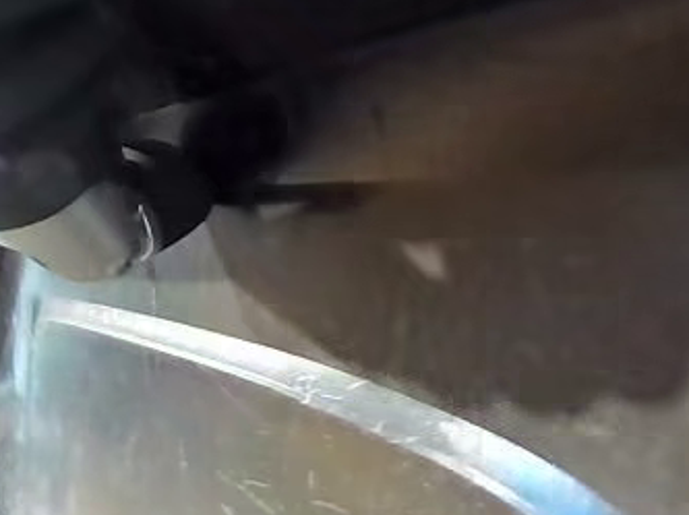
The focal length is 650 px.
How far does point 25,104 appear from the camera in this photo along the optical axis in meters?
0.071

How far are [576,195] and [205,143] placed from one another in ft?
0.245

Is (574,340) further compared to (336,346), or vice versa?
(336,346)

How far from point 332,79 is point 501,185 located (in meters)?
0.037

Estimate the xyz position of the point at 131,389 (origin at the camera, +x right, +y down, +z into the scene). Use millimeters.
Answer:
(-53, 33, 162)

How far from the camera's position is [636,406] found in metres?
0.069

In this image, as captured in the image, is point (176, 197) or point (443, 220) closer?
point (443, 220)

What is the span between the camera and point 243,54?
0.372 ft

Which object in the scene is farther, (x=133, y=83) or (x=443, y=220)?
(x=133, y=83)

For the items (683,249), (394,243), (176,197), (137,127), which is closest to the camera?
(683,249)

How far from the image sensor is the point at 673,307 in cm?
6.6

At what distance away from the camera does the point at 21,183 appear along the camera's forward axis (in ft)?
0.261

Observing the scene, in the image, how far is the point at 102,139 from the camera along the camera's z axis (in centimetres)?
8.9

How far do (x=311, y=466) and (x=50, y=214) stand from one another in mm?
56

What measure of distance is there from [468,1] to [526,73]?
0.013 meters

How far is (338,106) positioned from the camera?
0.324ft

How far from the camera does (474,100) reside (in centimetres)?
8.2

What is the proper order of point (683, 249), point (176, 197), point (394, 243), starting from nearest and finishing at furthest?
point (683, 249) < point (394, 243) < point (176, 197)

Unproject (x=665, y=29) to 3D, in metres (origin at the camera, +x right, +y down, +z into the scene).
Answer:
(0.032, -0.023, 0.066)

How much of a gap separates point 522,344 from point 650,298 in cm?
1.5

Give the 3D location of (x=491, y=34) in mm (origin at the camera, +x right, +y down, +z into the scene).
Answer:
(18, -27, 80)

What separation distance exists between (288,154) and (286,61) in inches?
0.71

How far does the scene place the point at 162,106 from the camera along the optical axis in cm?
12.9
